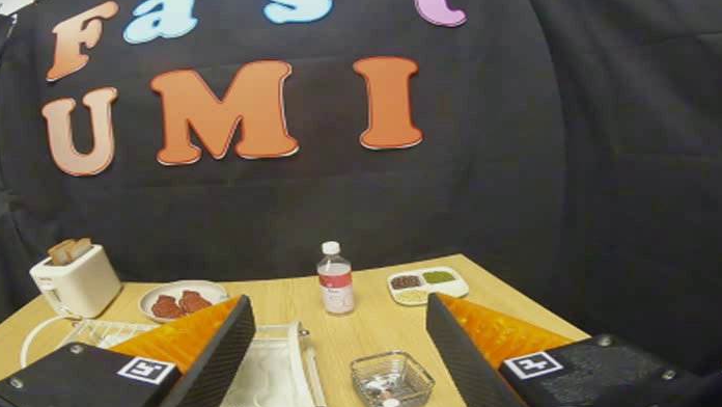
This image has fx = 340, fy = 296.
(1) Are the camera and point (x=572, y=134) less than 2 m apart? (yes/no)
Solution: Yes.
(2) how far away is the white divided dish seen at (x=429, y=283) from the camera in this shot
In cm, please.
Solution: 66.8 cm.
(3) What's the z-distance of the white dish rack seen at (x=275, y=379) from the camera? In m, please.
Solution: 0.414 m.
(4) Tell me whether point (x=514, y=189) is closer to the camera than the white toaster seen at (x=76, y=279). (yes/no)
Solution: No.
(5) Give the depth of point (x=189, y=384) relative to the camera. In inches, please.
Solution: 3.0 in.
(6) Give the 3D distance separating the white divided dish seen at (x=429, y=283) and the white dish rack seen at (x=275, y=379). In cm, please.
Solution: 37.5 cm.
